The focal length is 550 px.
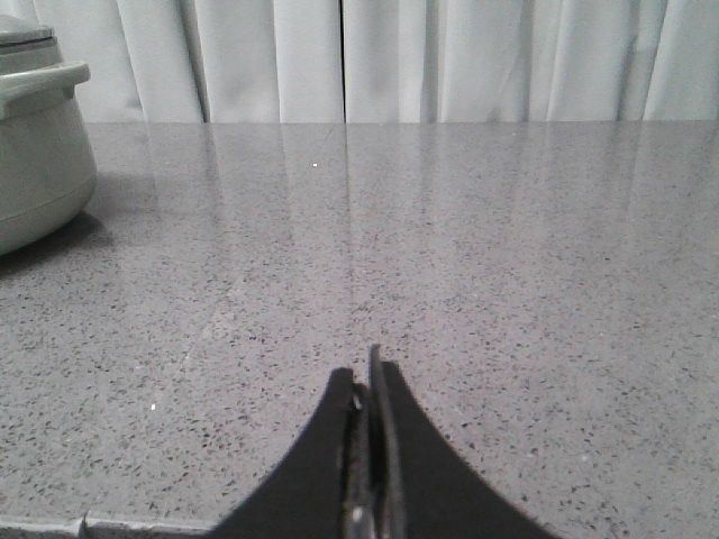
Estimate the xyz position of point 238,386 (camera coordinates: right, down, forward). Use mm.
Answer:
(-54, 60, 256)

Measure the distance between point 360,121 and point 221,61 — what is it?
19.9 cm

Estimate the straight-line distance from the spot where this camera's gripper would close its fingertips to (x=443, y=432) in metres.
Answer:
0.121

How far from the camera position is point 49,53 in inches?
14.93

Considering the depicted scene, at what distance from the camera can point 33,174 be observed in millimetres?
364

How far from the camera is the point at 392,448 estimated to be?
81mm

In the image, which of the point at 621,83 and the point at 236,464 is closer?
the point at 236,464

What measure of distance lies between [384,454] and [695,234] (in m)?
0.396

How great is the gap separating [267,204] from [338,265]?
5.39 inches

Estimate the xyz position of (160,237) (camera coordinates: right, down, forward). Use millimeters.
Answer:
(-146, -14, 415)

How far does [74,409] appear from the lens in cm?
24.5

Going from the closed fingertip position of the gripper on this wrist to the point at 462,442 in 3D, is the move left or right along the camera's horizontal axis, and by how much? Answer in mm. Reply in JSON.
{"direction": "right", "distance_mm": 39}

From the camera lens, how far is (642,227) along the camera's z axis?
409 millimetres

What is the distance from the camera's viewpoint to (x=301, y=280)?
1.143 ft

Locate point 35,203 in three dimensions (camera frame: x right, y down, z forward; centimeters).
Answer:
(-21.2, -3.5, 36.9)

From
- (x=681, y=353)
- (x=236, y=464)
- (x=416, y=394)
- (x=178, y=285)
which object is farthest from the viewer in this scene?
(x=178, y=285)

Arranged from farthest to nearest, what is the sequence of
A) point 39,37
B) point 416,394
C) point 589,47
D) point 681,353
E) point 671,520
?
point 589,47
point 39,37
point 681,353
point 416,394
point 671,520

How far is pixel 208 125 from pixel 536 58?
43.7 centimetres

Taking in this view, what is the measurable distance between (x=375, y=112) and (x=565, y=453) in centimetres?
60.3

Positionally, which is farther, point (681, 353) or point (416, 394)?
point (681, 353)

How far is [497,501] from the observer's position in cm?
6.8

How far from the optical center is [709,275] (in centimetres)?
34.0

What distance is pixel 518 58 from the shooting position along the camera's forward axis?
70.0 cm

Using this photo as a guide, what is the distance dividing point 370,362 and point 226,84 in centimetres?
59.8

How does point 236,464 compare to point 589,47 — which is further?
point 589,47

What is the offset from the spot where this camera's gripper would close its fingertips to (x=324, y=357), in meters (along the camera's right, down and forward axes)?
(-0.019, 0.018, 0.158)

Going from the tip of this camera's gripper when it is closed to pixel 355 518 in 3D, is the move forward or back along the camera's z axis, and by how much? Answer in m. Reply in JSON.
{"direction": "back", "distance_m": 0.046}
